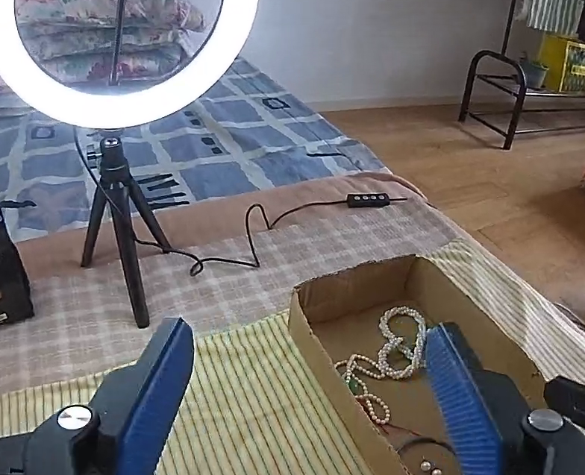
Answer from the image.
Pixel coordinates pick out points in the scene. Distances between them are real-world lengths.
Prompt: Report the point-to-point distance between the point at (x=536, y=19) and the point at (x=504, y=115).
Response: 0.59 metres

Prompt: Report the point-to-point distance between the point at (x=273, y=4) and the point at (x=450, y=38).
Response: 0.94 metres

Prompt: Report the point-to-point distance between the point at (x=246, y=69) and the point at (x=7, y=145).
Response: 0.78 metres

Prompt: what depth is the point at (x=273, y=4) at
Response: 1.61 metres

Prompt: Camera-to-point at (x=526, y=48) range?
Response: 1.97 metres

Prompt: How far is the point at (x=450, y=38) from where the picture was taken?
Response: 2.01 metres

